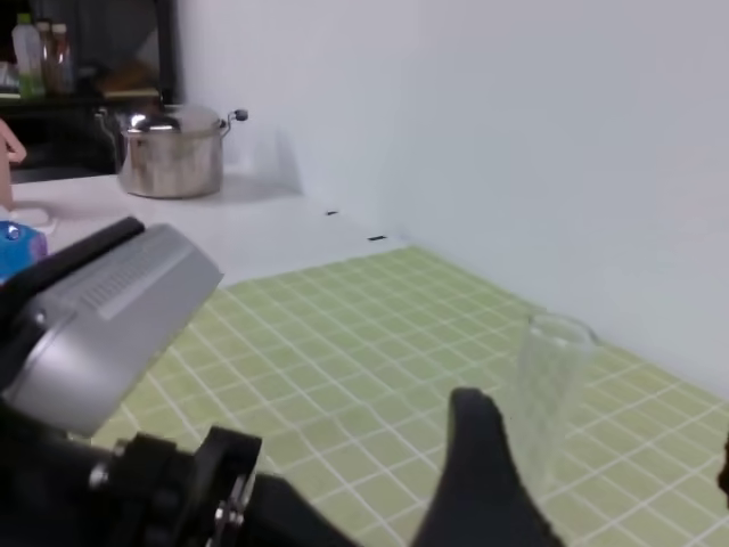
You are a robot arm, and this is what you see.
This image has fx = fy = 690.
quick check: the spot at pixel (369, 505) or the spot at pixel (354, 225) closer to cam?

The spot at pixel (369, 505).

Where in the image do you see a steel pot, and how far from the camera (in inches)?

(170, 147), 50 inches

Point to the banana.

I don't see a banana.

